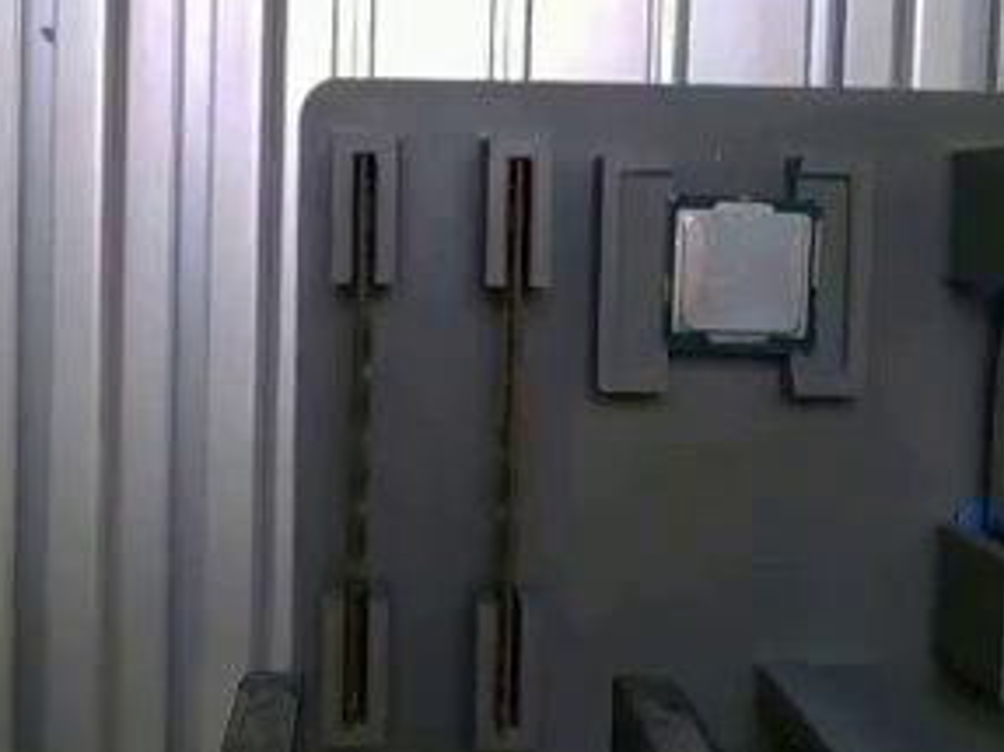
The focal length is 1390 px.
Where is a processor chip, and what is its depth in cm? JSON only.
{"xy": [736, 246], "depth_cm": 32.8}
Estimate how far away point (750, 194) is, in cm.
33.5
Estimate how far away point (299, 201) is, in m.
0.34
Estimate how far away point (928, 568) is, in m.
0.34
